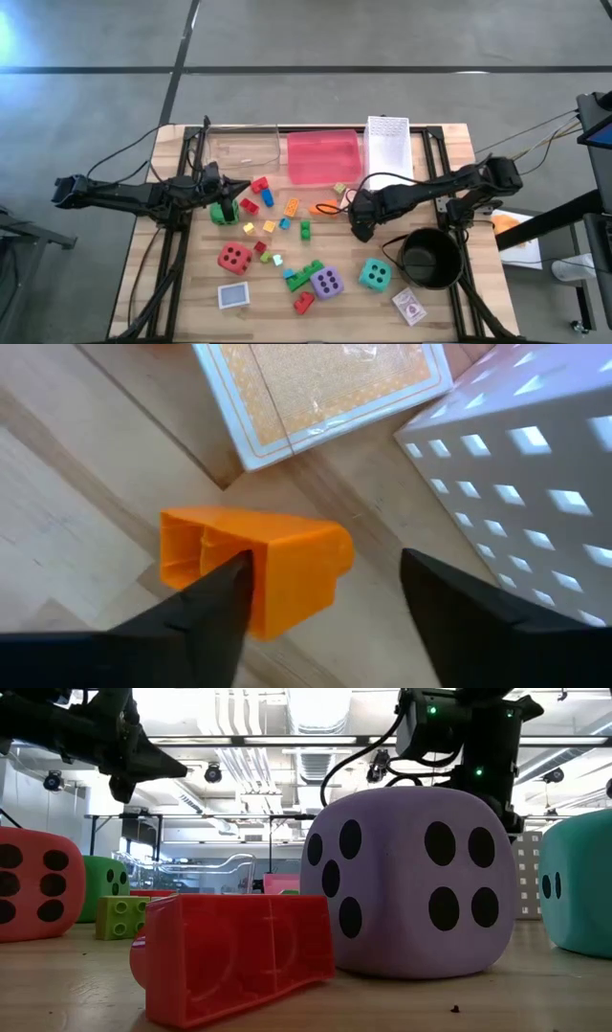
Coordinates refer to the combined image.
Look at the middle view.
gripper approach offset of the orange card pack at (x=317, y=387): 30mm
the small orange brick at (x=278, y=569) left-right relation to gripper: Left
